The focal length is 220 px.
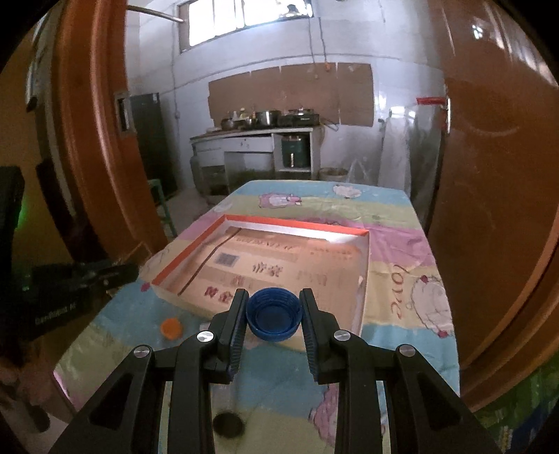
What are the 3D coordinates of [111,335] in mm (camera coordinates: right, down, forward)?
(-250, 146, 233)

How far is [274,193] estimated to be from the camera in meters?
0.622

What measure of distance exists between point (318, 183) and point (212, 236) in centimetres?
39.5

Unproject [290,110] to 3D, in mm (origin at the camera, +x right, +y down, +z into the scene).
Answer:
(127, -1096, 1604)

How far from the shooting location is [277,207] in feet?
1.759

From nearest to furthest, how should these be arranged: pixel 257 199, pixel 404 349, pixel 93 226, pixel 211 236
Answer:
pixel 404 349 → pixel 93 226 → pixel 211 236 → pixel 257 199

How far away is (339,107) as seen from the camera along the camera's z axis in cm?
173.0

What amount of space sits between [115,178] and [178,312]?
0.859 ft

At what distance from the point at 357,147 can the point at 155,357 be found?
7.263 feet

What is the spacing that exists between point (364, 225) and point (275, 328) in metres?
0.381

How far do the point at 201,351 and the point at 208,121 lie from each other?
8.983 feet

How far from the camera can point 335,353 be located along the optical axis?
2.70 inches

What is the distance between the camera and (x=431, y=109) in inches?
36.18

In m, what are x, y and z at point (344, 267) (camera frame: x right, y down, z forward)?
(0.107, 0.044, 0.321)

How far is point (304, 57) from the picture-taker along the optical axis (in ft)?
5.027

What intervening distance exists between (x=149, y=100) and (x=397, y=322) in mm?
3061

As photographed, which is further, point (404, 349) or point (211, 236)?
point (211, 236)

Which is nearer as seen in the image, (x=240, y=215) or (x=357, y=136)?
(x=240, y=215)

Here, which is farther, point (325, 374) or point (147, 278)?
point (147, 278)

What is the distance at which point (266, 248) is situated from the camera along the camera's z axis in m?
0.385

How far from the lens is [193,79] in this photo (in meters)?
1.972

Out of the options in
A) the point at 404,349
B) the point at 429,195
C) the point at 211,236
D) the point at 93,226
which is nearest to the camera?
the point at 404,349

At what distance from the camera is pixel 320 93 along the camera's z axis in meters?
1.708
